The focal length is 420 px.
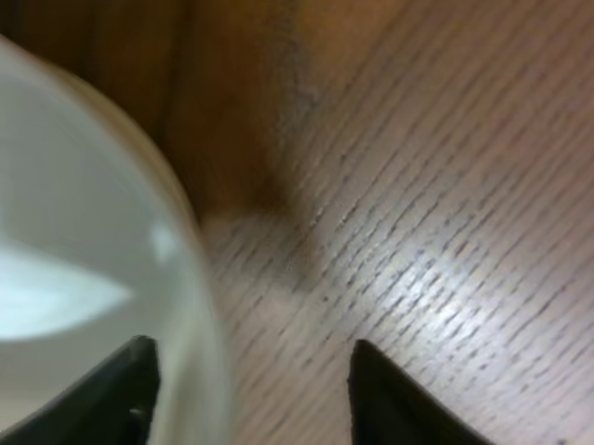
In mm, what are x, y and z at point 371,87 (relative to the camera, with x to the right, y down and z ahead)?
(16, -30, 93)

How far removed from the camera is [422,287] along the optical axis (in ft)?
0.376

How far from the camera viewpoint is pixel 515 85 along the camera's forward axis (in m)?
0.096

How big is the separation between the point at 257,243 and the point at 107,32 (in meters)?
0.059

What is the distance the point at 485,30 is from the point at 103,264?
0.338 feet

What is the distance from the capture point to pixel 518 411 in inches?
5.31

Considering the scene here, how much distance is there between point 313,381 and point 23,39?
0.377 ft

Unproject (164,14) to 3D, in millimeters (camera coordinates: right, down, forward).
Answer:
(-28, -44, 84)

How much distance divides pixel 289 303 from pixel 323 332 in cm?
1.4

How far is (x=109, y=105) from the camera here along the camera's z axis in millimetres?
89

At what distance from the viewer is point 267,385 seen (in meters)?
0.123

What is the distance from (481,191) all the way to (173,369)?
9.5 cm

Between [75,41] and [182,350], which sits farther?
[182,350]

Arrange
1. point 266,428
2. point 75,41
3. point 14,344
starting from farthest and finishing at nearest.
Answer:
point 266,428 > point 14,344 > point 75,41

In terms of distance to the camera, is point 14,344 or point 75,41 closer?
point 75,41

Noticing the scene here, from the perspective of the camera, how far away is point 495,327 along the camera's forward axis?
0.122 metres

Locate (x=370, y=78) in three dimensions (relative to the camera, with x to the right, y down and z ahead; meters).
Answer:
(0.016, -0.031, 0.093)

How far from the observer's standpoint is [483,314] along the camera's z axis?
0.393 feet

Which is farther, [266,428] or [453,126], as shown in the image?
[266,428]

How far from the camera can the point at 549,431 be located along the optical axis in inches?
5.48

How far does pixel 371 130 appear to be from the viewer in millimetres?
97

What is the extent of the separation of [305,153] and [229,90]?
0.074 feet

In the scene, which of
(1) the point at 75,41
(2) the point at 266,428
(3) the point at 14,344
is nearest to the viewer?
(1) the point at 75,41
